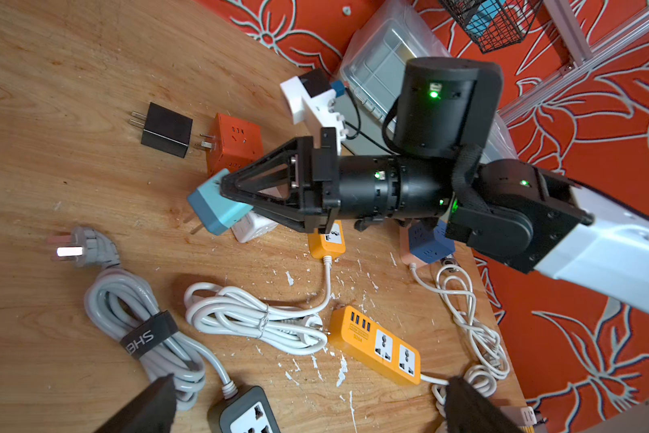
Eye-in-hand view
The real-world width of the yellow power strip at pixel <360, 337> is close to 6 cm.
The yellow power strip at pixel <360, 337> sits 38 cm from the camera.
